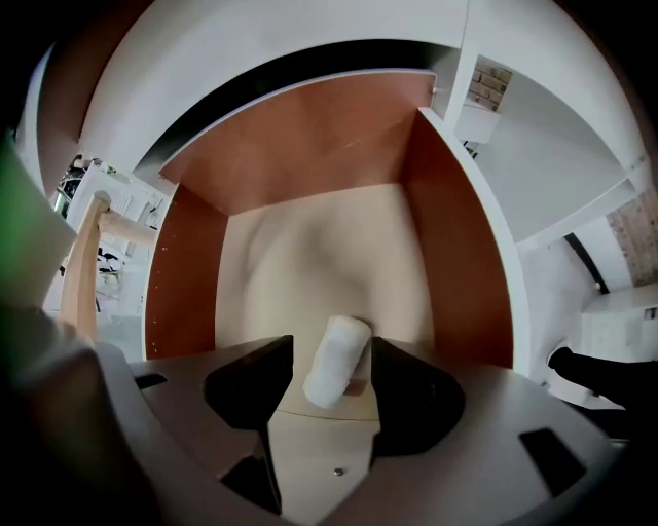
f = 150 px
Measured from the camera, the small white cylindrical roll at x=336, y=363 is 0.121 meters away.
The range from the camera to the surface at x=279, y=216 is 0.218 meters.
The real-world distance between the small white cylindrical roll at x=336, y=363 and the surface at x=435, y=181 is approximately 0.171 meters.
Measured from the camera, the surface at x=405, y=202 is 0.178 meters away.
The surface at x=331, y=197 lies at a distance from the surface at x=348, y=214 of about 0.037 meters.
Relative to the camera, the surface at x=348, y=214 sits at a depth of 0.192 meters.
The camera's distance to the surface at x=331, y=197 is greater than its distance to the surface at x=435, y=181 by 0.104 meters.
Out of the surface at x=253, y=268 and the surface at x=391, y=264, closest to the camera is the surface at x=391, y=264.
